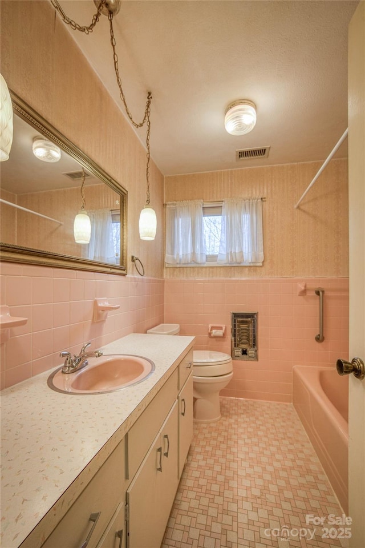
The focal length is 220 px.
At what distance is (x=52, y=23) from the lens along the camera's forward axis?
1.02 m

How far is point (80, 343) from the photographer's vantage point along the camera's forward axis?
1158 mm

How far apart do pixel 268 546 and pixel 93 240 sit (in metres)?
1.69

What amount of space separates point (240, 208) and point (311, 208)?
0.70 meters

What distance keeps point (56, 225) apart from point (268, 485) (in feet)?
5.98

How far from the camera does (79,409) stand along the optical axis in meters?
0.65

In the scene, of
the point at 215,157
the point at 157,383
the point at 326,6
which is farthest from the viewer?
the point at 215,157

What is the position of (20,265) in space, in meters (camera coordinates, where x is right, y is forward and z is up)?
(-0.61, 0.85, 0.03)

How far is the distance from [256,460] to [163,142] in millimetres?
2558

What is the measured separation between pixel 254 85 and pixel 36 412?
6.58 ft

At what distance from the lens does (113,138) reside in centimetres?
151

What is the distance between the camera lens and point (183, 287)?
8.31 ft

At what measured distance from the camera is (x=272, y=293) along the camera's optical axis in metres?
2.33

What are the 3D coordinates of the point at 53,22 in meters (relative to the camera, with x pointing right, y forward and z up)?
(-0.59, 1.02, 1.14)

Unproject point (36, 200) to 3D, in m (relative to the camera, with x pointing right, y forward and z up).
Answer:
(-0.60, 0.92, 0.30)

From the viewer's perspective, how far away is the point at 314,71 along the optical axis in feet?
4.45

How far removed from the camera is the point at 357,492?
0.71 m

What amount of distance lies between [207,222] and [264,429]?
2017 mm

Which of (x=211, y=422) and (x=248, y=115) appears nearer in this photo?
(x=248, y=115)

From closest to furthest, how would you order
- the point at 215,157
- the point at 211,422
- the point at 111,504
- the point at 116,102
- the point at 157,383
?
the point at 111,504
the point at 157,383
the point at 116,102
the point at 211,422
the point at 215,157

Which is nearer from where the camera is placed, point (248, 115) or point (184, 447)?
point (184, 447)

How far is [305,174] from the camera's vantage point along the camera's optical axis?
2.34 m

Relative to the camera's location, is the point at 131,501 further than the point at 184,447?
No
